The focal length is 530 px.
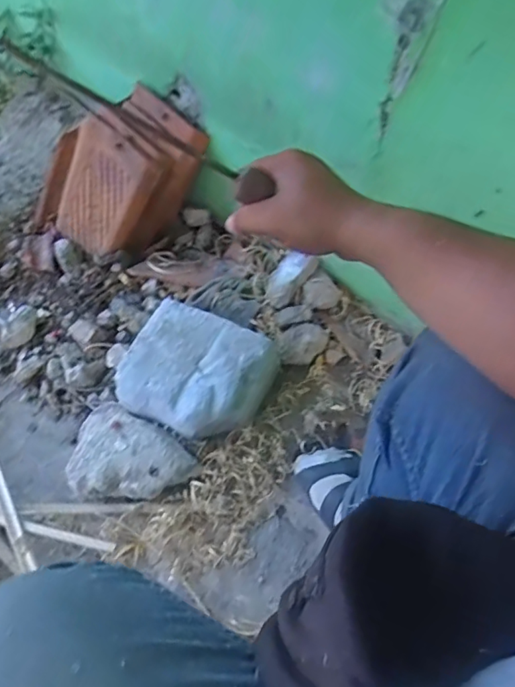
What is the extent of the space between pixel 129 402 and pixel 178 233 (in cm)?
41.5

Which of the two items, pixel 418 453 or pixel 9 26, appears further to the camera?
pixel 9 26

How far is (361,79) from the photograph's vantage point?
689 millimetres

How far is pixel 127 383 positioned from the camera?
86.1 centimetres

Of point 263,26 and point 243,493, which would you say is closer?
point 263,26

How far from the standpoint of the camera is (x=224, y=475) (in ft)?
2.680

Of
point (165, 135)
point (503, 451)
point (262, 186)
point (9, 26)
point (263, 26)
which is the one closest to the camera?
point (503, 451)

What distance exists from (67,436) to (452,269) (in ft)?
2.365

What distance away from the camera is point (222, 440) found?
869mm

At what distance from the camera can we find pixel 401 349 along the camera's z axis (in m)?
0.922

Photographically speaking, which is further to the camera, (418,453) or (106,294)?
(106,294)

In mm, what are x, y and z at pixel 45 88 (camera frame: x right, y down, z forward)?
(-475, -572, 1197)

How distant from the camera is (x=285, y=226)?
1.368 ft

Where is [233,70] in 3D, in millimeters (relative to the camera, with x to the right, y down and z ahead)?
(-37, -422, 823)

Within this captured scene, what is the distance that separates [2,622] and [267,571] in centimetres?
48.1

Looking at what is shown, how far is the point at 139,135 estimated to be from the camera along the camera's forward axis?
0.950 m

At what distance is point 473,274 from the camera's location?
36.4 cm

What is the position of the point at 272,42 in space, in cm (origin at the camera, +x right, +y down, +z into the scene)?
(2.1, -41.0, 72.6)

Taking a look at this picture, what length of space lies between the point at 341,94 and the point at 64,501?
0.716 m

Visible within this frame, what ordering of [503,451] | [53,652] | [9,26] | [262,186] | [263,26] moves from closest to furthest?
[53,652] → [503,451] → [262,186] → [263,26] → [9,26]

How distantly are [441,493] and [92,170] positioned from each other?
0.824 meters

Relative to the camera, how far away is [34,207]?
1095mm

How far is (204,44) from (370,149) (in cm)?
31.3
